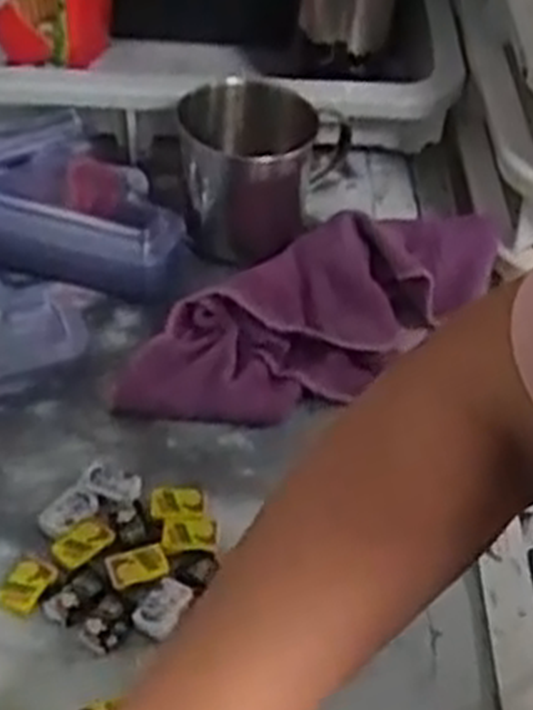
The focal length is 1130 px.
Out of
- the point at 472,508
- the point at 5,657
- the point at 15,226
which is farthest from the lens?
the point at 15,226

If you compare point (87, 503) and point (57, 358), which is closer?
point (87, 503)

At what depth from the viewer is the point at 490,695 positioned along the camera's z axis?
1.621ft

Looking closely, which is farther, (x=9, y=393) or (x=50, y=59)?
(x=50, y=59)

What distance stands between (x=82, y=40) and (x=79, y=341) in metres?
0.236

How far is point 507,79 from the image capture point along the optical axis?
2.367 ft

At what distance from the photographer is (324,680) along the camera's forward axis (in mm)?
374

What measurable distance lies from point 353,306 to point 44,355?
17.0 cm

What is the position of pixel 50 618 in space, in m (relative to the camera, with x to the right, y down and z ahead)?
(-0.095, 0.116, 0.507)

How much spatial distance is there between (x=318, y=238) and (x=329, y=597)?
0.315 metres

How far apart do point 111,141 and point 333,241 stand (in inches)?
6.81

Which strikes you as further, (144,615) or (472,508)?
(144,615)

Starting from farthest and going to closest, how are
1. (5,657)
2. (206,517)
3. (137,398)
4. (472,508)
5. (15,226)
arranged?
(15,226) > (137,398) > (206,517) > (5,657) > (472,508)

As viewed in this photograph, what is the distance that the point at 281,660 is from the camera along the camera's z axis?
37.0 centimetres

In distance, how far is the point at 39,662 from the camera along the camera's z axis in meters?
0.494

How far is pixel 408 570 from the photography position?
1.280 feet

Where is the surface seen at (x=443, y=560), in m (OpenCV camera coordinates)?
(0.062, 0.072, 0.396)

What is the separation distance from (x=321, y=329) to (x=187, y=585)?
6.75 inches

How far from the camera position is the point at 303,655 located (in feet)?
1.224

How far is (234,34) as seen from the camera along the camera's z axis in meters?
0.801

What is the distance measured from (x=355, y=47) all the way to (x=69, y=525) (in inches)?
13.78

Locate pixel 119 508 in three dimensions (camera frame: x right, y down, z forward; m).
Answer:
(-0.070, 0.073, 0.546)

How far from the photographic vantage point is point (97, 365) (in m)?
0.607
